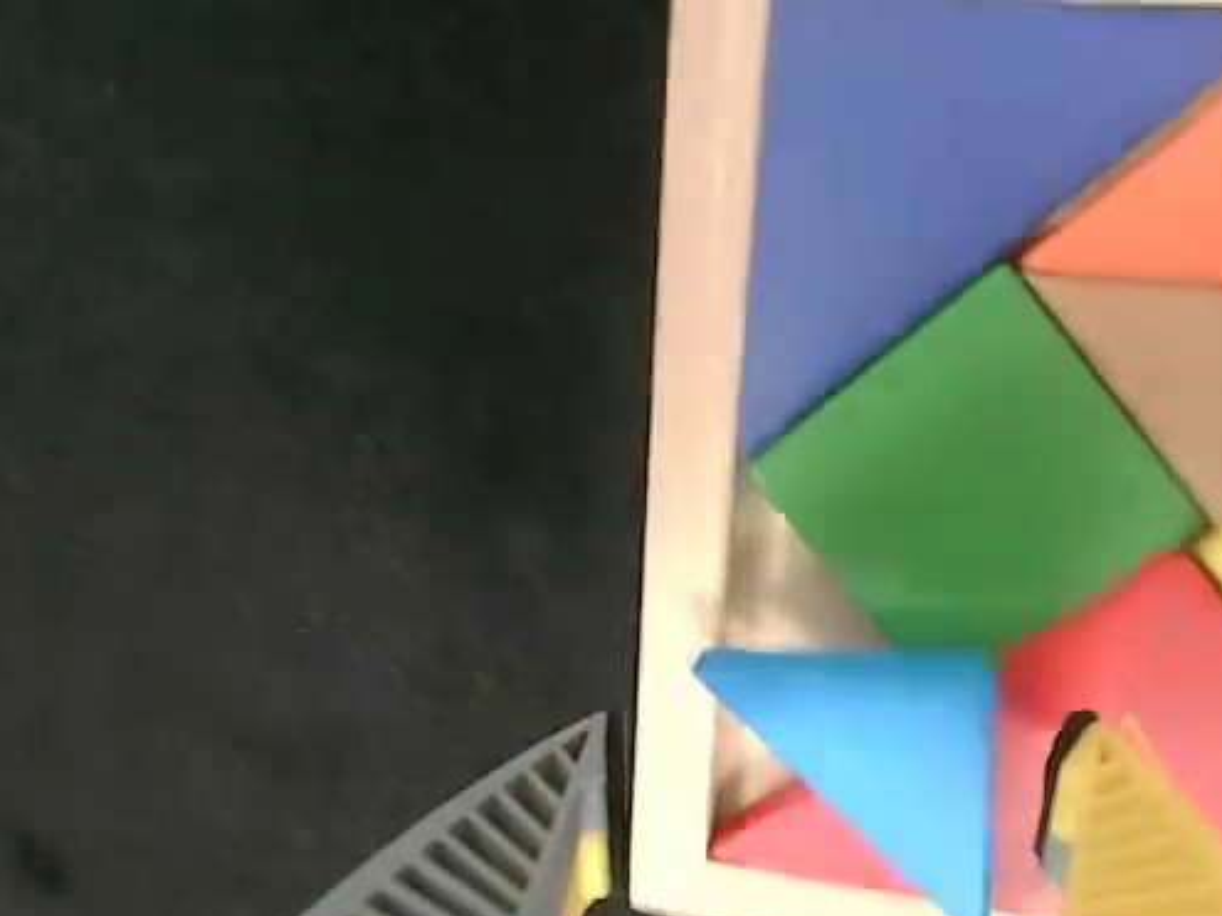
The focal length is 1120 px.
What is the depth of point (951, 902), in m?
0.125
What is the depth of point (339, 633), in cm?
15.4
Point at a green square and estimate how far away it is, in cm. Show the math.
Location: (971, 487)
Opposite edges: (848, 592), (1108, 391)
Size in pixels = sqrt((1108 - 848)**2 + (592 - 391)**2) = 329 px
Actual size ~ 3.5 cm
Distance = focal length * actual size / size in pixels = 1120 * 3.5 / 329 = 11.9 cm
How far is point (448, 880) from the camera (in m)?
0.098
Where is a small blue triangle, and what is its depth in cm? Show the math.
Location: (885, 729)
Opposite edges: (834, 807), (979, 655)
Size in pixels = sqrt((979 - 834)**2 + (807 - 655)**2) = 210 px
Actual size ~ 2.3 cm
Distance = focal length * actual size / size in pixels = 1120 * 2.3 / 210 = 12.3 cm
